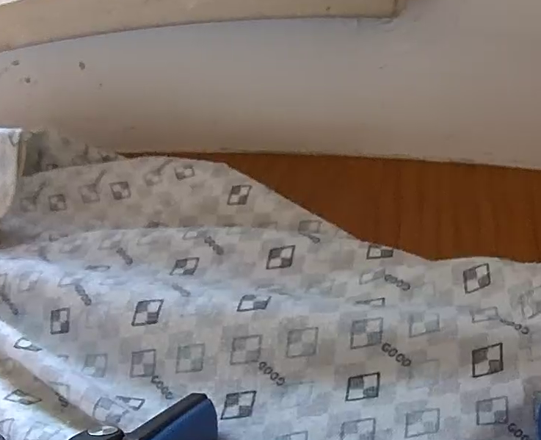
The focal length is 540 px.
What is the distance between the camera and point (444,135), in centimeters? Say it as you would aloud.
Twenty-nine centimetres.
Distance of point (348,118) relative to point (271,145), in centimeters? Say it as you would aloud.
Five centimetres.
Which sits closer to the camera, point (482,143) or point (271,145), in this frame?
Point (482,143).
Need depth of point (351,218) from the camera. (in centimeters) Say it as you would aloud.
Twenty-six centimetres.
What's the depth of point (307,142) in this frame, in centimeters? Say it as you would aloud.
Thirty-two centimetres.
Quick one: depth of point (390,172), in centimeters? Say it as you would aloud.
Twenty-nine centimetres.
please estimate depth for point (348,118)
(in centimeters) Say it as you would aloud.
Thirty-one centimetres.
